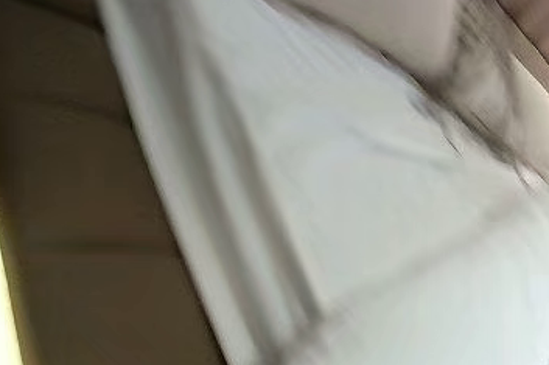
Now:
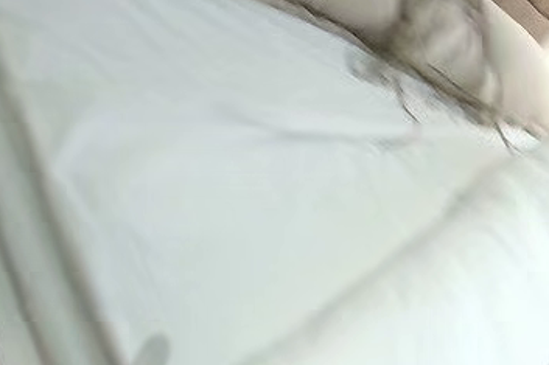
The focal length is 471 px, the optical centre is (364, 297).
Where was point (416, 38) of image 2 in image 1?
[460, 85]
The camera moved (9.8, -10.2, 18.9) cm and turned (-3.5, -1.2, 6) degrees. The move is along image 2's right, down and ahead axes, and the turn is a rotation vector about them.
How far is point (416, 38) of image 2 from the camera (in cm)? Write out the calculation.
Match in image 1: (460, 85)
Lens distortion: small
Without the rotation = (460, 85) rotated by (3.5, 1.2, -6) degrees = (448, 39)
Parallax in x = 448 - 416 = 32 px
Pixels from centre = 448 - 364 = 84 px
Depth = (focal length * move right - pixels from centre * move ahead) / parallax = (471 * 9.8 - 84 * 18.9) / 32 = (4615.8 - 1587.6) / 32 = 3028.2 / 32 = 94.6 cm
